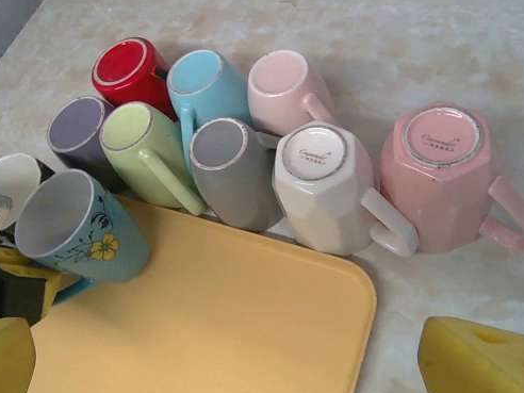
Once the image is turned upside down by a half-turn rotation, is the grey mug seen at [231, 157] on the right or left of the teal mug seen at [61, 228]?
left
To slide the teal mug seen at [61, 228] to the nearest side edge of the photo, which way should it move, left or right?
left
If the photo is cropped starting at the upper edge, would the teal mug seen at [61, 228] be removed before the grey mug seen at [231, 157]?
no
